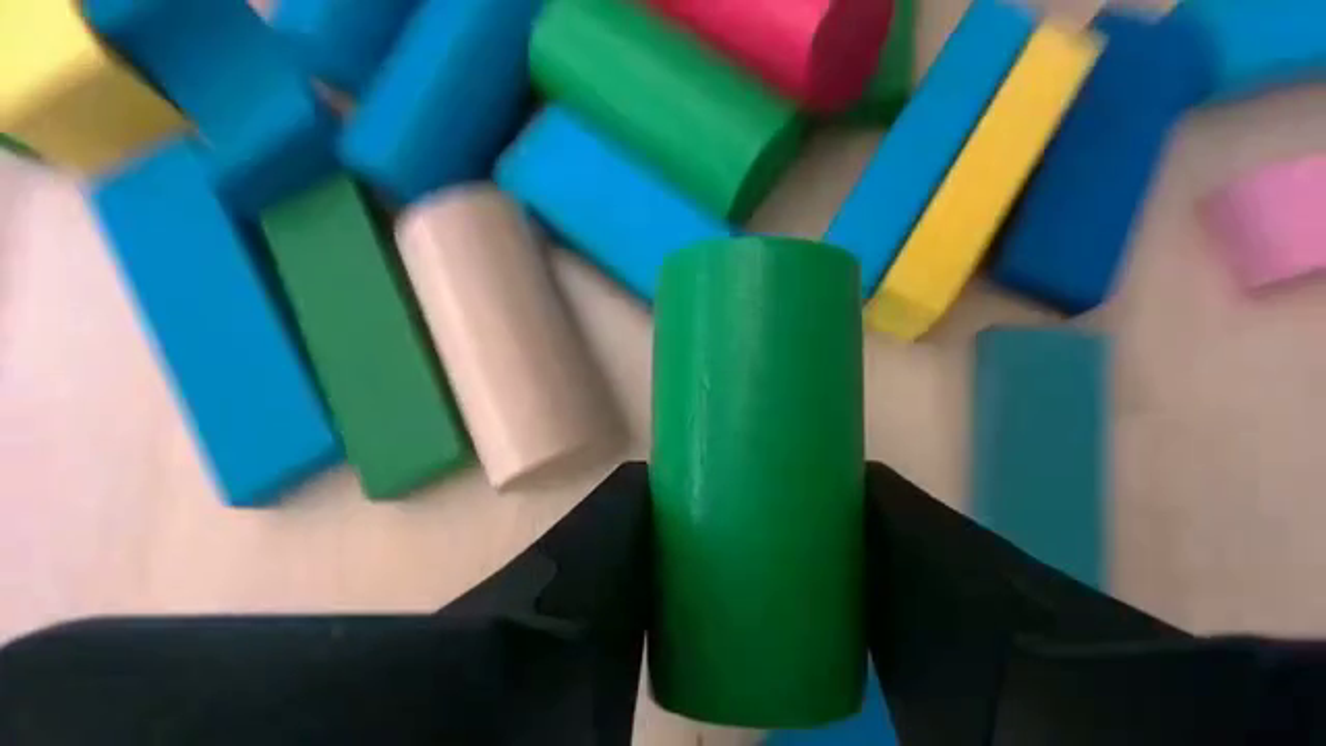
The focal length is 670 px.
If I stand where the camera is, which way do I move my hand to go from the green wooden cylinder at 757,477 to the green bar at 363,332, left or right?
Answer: left
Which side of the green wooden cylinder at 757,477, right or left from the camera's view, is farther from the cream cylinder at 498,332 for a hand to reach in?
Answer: right
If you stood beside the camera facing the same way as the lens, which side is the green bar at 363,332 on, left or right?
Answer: left
